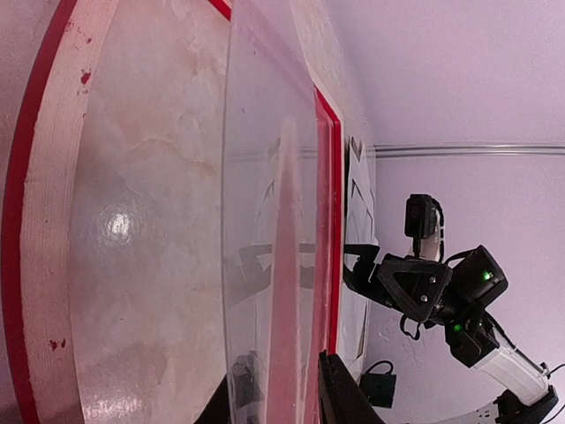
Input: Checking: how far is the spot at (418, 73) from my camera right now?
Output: Looks like 0.563 m.
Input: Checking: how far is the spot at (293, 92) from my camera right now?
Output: Looks like 0.255 m.
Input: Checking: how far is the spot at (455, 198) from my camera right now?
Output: Looks like 0.815 m.
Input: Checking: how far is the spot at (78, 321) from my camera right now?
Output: Looks like 0.088 m.
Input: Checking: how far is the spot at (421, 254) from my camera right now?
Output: Looks like 0.361 m.
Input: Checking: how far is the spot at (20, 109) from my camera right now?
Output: Looks like 0.067 m.
